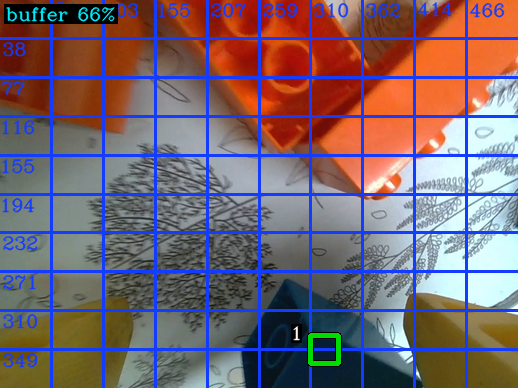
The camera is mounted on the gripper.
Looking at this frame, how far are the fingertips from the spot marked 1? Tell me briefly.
Around 23 mm, I'd say.

